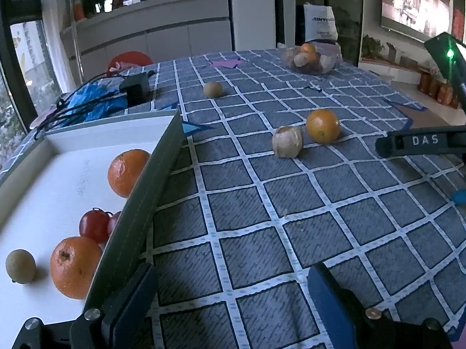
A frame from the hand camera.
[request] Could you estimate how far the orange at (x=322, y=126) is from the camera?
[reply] 19.5cm
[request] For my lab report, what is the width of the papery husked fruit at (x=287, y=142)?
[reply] 2.7cm
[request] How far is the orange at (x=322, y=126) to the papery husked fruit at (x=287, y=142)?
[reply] 4.4cm
